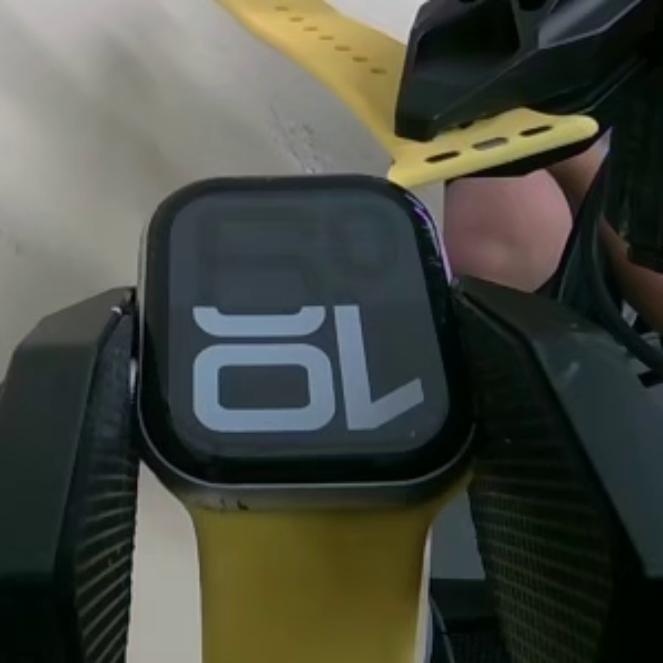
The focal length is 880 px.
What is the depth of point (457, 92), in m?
0.126
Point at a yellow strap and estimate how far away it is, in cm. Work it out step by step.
Location: (309, 593)
Endpoints: (205, 636), (417, 628)
Apparent size = sqrt((417 - 205)**2 + (636 - 628)**2) = 212 px
Actual size ~ 2.2 cm
Depth = focal length * actual size / apparent size = 880 * 2.2 / 212 = 9.1 cm
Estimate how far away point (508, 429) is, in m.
0.078
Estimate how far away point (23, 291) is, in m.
0.151
